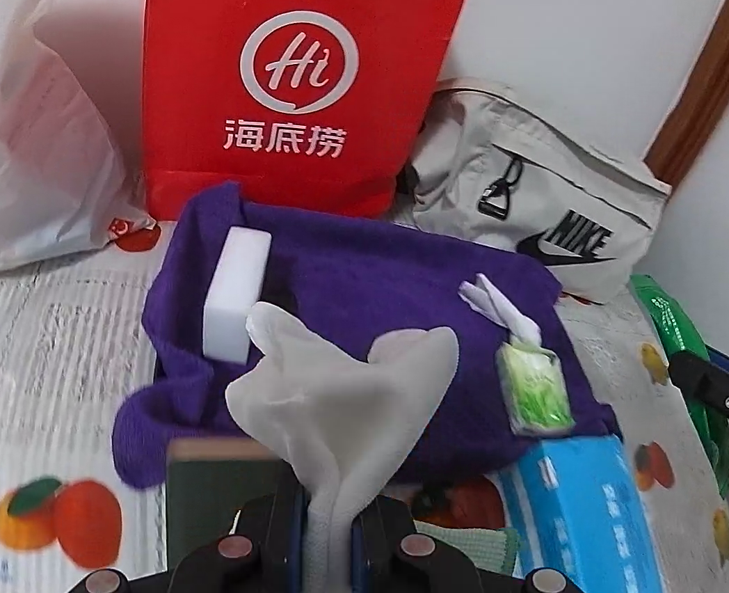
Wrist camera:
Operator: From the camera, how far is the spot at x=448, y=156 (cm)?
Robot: 39 cm.
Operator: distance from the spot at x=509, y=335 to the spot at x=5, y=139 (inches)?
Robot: 16 in.
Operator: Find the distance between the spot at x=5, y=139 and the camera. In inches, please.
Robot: 7 in.
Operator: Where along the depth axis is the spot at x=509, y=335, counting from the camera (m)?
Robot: 0.37 m.
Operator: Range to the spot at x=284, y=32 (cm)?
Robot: 26 cm.
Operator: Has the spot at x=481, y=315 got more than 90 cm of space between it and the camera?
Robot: No.
